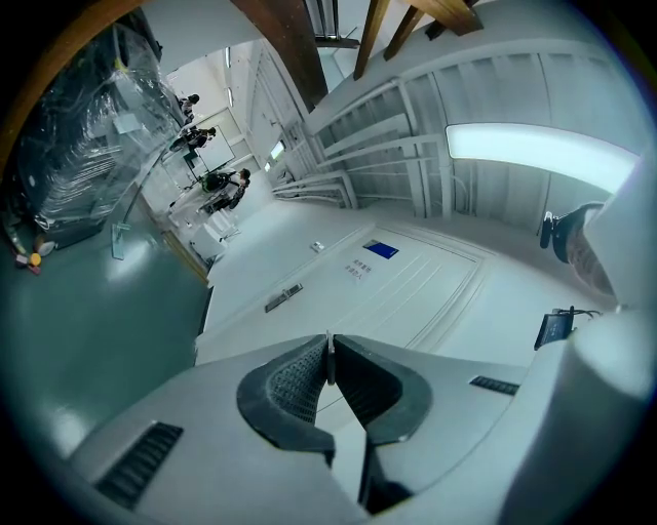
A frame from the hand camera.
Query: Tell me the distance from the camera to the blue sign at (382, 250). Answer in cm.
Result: Along the camera's viewing axis, the blue sign at (382, 250) is 111.8cm out.
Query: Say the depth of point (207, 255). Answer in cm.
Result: By my estimate, point (207, 255) is 267.5cm from the camera.
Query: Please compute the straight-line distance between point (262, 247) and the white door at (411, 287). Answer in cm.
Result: From point (262, 247) to the white door at (411, 287) it is 207.4cm.
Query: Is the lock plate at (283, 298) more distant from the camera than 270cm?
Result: no
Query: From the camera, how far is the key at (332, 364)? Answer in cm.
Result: In this image, the depth of the key at (332, 364) is roughly 9.5cm.
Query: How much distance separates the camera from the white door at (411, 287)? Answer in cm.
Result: The camera sees the white door at (411, 287) at a depth of 78.3cm.
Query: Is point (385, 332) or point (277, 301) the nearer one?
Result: Of point (385, 332) and point (277, 301), nearest the camera position is point (385, 332).
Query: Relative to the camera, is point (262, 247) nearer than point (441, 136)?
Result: no
